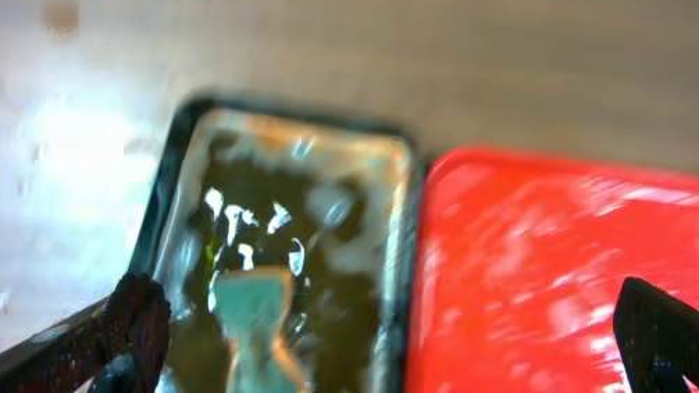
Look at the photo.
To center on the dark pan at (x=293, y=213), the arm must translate left.
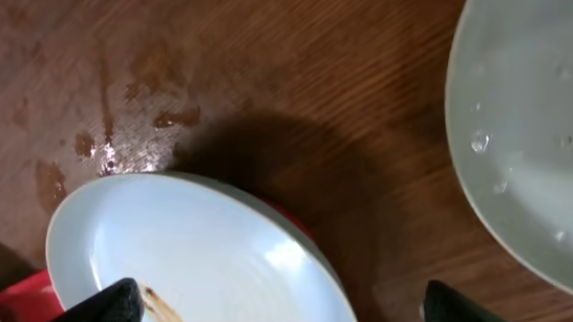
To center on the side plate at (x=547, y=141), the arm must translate right.
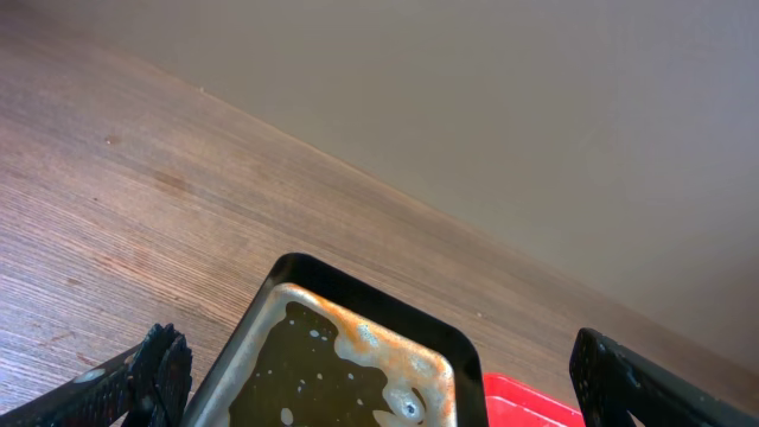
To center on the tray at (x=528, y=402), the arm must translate right.
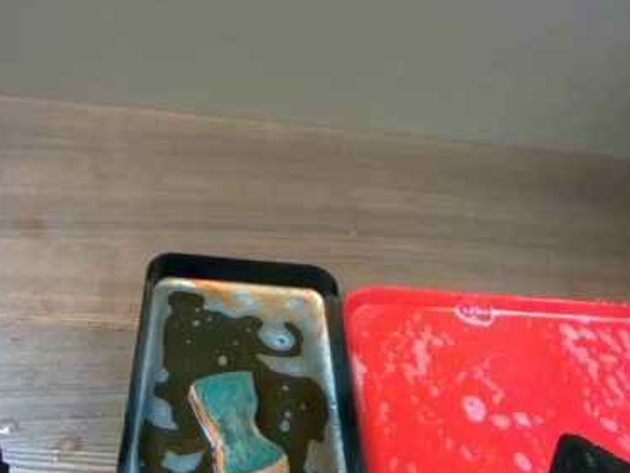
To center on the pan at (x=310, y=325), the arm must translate right.
